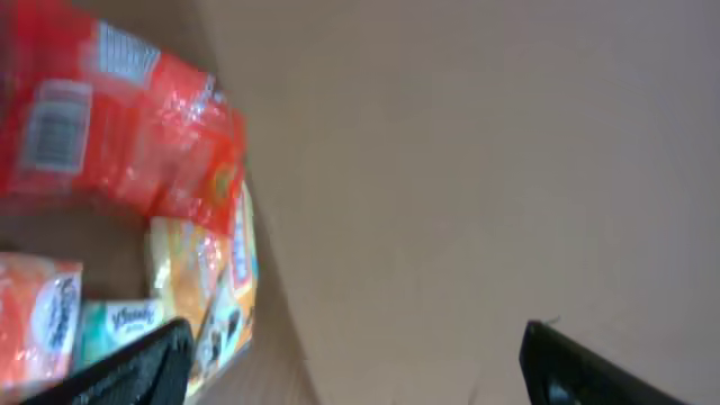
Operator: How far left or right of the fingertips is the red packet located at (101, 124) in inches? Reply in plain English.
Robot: It comes to 5.2in left.
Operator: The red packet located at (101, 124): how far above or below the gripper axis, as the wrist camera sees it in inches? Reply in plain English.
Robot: Target offset 1.2in up.
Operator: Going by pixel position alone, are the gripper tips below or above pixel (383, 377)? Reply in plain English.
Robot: In the photo, the gripper tips are above pixel (383, 377).
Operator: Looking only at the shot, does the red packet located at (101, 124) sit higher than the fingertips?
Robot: Yes.
